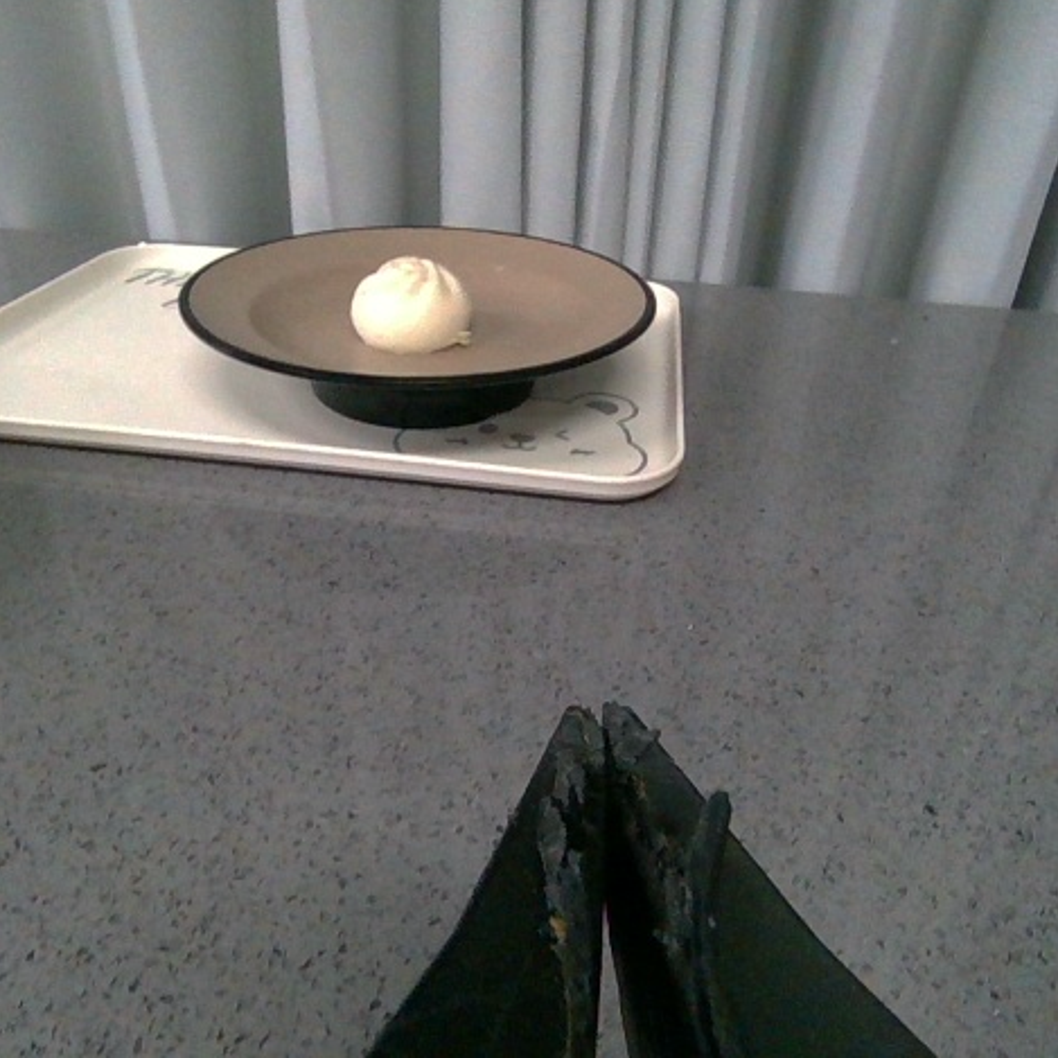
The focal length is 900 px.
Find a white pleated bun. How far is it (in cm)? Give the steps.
Location: (411, 307)
Edge pixels: (350, 305), (470, 305)
Span in pixels = 470 - 350 = 120 px
Real span ≈ 5.7 cm
Distance from the camera = focal length * real span / span in pixels = 900 * 5.7 / 120 = 42.8 cm
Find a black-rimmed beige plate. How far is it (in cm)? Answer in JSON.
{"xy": [549, 303], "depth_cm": 48.0}
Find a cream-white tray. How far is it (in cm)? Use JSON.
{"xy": [77, 371], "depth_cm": 46.5}
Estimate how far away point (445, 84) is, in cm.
59.0
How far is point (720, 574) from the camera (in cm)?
32.8
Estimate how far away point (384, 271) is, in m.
0.42
